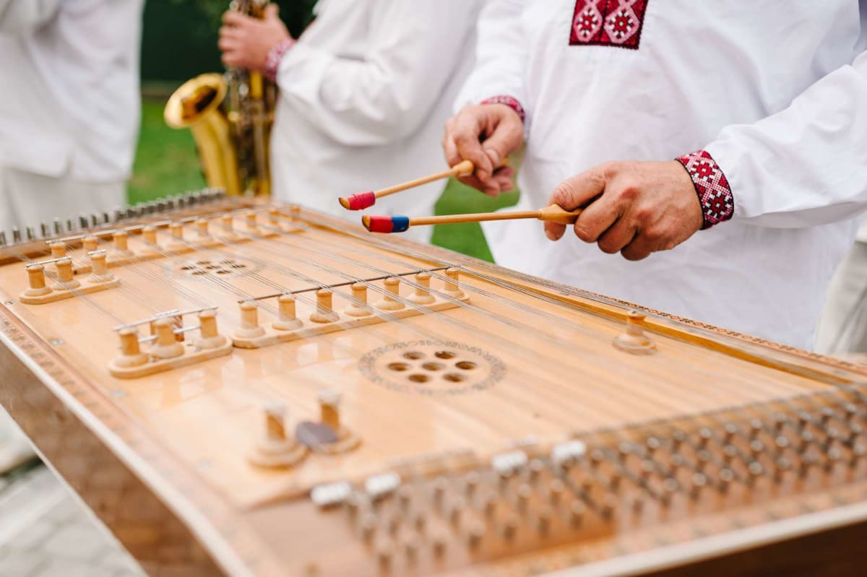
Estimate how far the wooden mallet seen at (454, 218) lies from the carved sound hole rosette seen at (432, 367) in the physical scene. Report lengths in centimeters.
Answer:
18.7
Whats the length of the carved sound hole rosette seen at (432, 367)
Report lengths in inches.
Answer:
4.5
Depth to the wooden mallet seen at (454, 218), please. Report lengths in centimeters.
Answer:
105.9
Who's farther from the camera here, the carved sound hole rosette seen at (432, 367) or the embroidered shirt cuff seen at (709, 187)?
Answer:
embroidered shirt cuff
